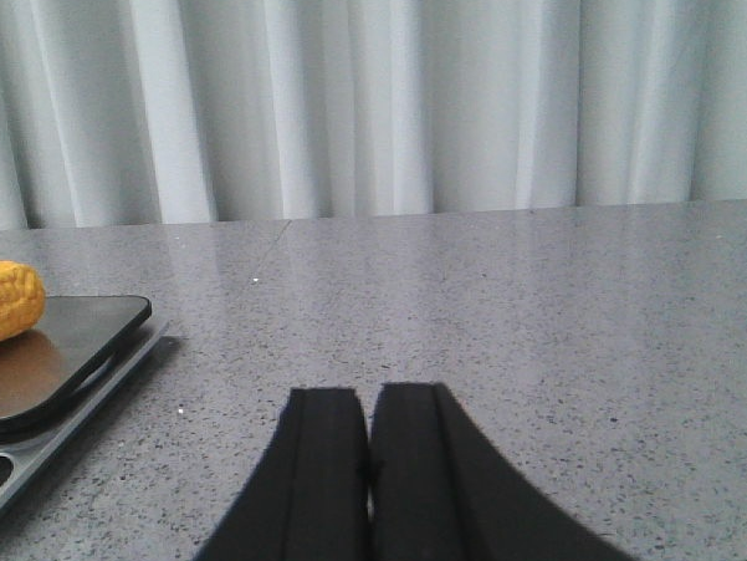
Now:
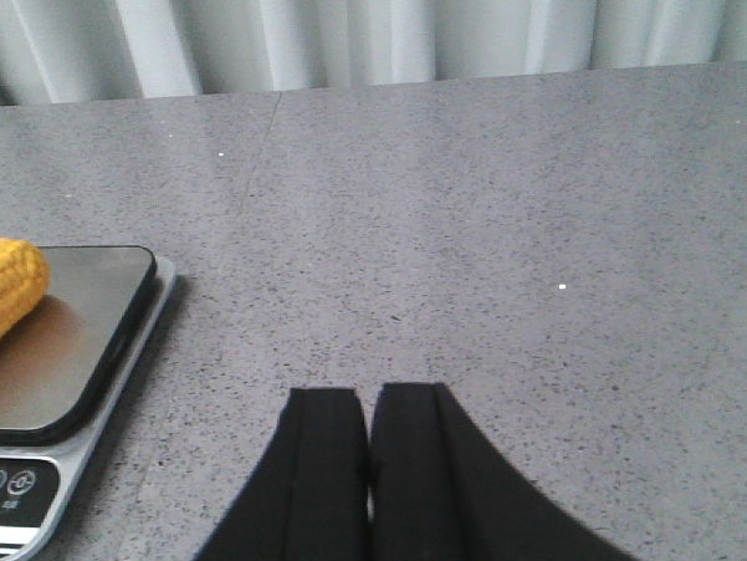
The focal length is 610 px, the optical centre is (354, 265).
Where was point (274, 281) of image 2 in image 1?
[266, 341]
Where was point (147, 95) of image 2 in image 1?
[166, 221]
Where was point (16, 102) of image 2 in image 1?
[43, 226]
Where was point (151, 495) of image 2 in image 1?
[106, 504]
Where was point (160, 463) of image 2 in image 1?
[123, 478]
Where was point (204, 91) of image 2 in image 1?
[220, 219]
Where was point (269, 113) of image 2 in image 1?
[277, 233]
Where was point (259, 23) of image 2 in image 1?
[274, 162]
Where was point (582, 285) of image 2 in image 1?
[575, 345]
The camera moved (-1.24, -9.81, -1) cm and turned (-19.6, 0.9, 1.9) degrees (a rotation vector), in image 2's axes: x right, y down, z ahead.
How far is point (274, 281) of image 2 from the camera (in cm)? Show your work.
In image 1: (266, 341)
Lens distortion: small
Without the rotation = (266, 341) rotated by (19.6, -0.9, -1.9) degrees = (254, 133)
Shift in y = 133 - 281 = -148 px
Pixels from centre = 133 - 265 = -132 px
Depth = (focal length × move down - pixels from centre × move ahead) / shift = (610 × (-9.81) - (-132) × (-1)) / (-148) = (-5984.1 - 132) / (-148) = -6116.1 / (-148) = 41.3 cm
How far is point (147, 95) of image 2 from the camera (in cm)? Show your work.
In image 1: (166, 221)
Lens distortion: small
Without the rotation = (166, 221) rotated by (19.6, -0.9, -1.9) degrees = (133, 3)
Shift in y = 3 - 95 = -92 px
Pixels from centre = 3 - 265 = -262 px
Depth = (focal length × move down - pixels from centre × move ahead) / shift = (610 × (-9.81) - (-262) × (-1)) / (-92) = (-5984.1 - 262) / (-92) = -6246.1 / (-92) = 67.9 cm
